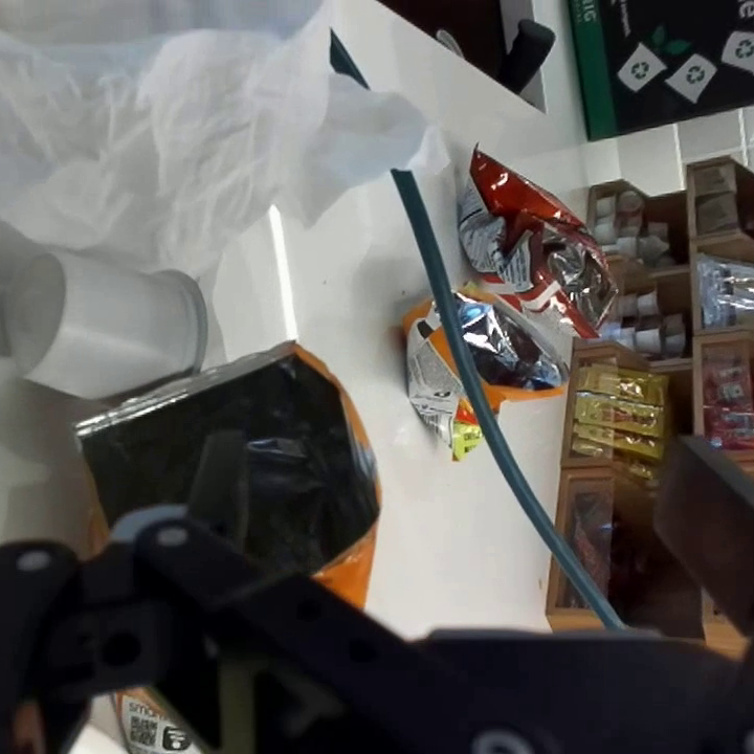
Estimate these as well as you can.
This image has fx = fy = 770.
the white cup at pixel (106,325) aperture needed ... 0.040 metres.
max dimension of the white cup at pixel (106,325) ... 0.060 metres.
